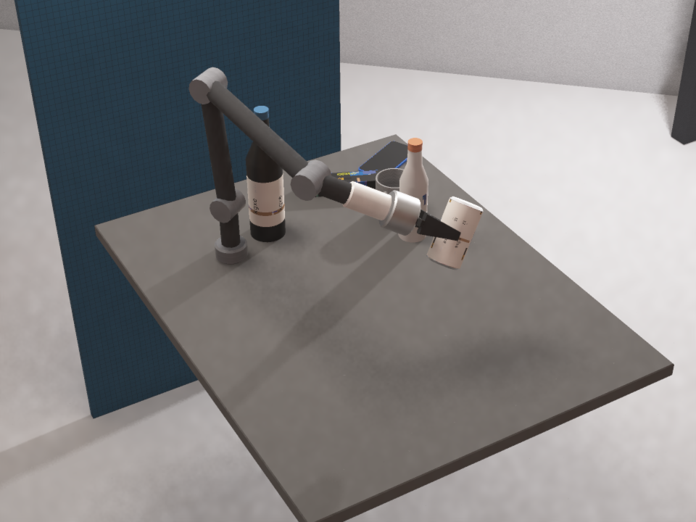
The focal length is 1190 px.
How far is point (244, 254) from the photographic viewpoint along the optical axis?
2.48 m

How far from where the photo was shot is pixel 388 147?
283.5cm

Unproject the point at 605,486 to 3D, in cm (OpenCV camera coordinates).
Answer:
(66.5, 58.3, 306.8)

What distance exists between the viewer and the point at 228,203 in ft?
7.85

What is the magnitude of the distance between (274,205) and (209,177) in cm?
60.9

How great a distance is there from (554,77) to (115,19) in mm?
2537

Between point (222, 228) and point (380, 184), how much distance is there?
1.187ft

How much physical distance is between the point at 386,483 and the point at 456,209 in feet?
1.67

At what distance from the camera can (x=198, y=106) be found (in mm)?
2926

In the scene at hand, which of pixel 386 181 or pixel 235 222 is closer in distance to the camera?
pixel 235 222

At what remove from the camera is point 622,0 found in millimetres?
4570

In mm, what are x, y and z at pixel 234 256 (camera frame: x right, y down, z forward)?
(-235, -10, 2459)

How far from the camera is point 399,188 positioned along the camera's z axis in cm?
255.0

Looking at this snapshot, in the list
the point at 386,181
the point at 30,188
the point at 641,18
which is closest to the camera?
the point at 386,181

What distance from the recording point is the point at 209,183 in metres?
3.06

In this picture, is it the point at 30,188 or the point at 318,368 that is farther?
the point at 30,188

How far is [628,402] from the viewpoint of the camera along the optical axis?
3.32 meters

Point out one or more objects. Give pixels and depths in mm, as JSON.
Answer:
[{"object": "phone", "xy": [387, 157], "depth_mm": 2797}]
